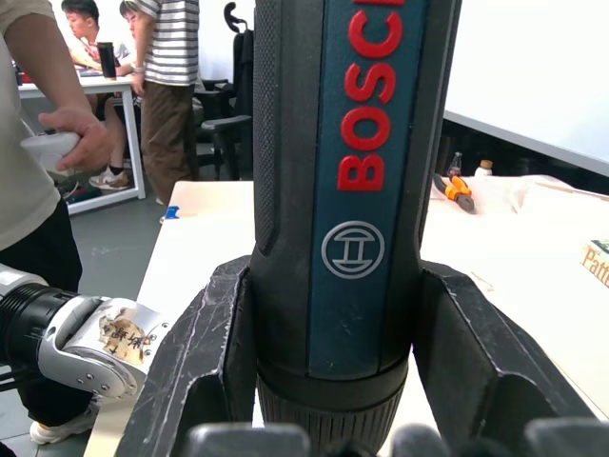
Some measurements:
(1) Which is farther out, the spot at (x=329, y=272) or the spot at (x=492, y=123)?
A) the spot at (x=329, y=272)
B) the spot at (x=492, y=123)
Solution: B
